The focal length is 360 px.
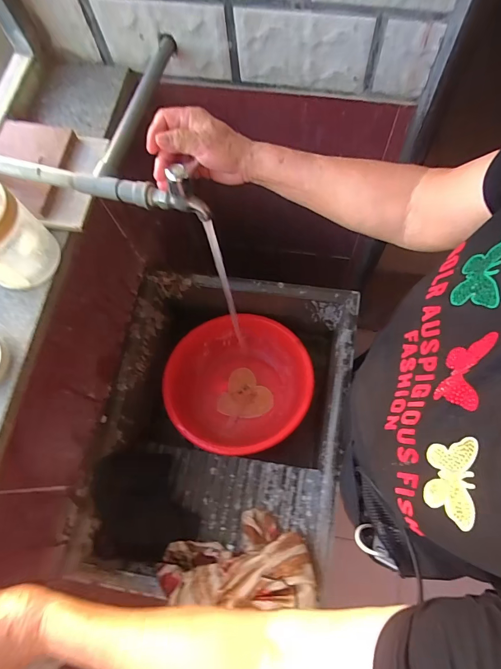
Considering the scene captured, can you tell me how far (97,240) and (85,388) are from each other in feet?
0.810

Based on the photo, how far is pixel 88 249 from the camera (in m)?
0.606

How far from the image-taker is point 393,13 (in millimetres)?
520

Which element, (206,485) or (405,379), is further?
(206,485)

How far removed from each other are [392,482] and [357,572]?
35.6cm

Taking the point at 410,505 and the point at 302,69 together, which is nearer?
the point at 410,505

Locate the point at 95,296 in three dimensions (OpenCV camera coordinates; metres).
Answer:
(-0.256, -0.054, 0.637)

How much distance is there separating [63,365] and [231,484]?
1.153ft

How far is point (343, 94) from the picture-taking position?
2.067 feet

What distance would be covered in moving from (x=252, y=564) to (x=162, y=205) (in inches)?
20.91

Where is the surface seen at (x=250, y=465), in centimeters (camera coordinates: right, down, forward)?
(0.3, 25.3, 65.8)

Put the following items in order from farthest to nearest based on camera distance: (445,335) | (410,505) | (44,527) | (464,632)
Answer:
(44,527)
(445,335)
(410,505)
(464,632)

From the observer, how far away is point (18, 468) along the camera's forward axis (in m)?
0.505

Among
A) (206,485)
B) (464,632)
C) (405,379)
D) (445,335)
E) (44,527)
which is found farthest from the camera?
(206,485)

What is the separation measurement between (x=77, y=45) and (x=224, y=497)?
827 mm

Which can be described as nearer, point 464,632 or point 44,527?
point 464,632

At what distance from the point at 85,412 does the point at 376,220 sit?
551 millimetres

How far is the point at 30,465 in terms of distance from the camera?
20.67 inches

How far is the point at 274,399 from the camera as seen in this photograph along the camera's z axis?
2.674ft

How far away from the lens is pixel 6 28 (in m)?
0.658

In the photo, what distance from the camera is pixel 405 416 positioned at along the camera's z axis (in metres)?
0.276

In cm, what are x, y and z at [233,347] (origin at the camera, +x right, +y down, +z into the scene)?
(-3.6, 4.1, 86.5)

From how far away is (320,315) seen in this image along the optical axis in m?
0.783
